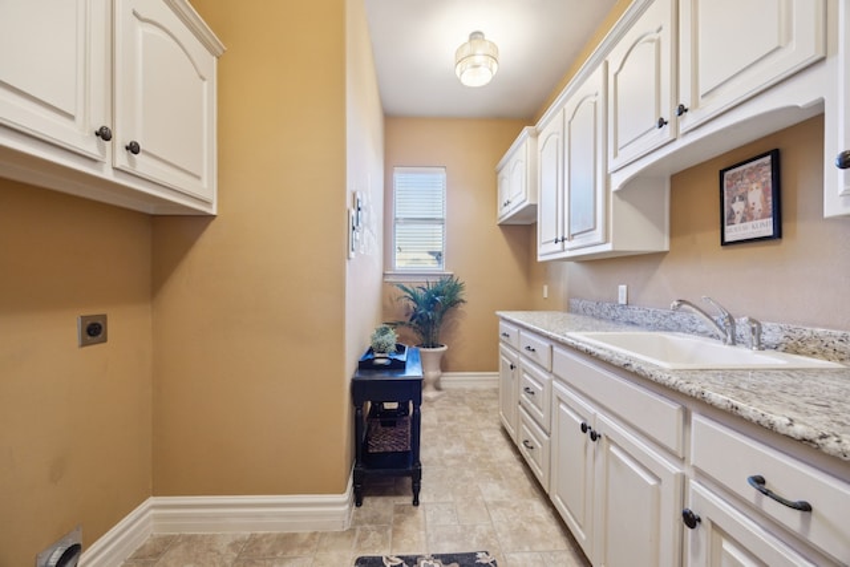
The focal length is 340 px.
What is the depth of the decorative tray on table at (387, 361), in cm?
190.3
